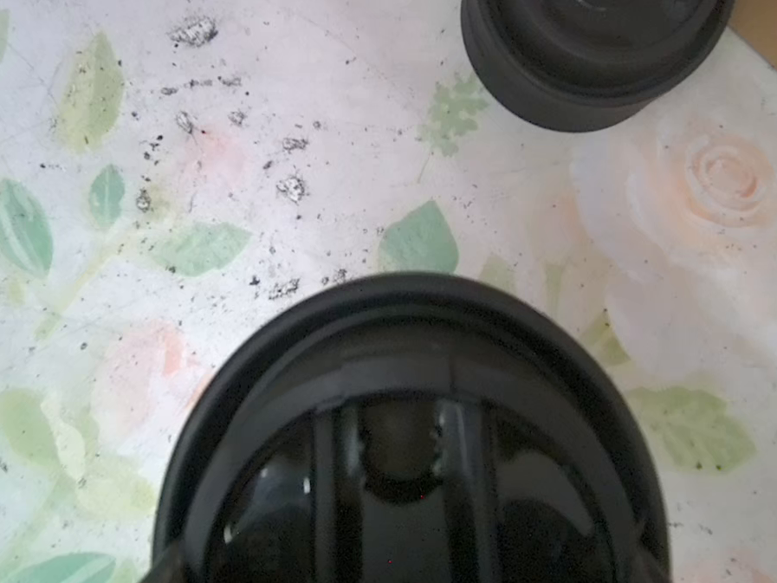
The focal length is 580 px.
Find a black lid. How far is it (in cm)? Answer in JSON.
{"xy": [412, 508], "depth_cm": 10.0}
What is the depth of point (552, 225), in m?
0.223
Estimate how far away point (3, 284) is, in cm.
21.1
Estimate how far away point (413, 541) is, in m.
0.099
